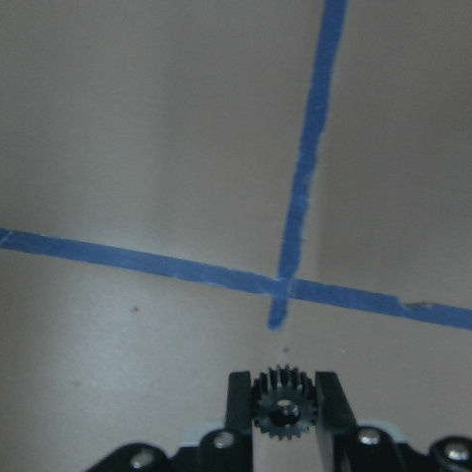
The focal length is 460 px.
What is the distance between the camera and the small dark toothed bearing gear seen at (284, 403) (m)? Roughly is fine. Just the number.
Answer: 0.15
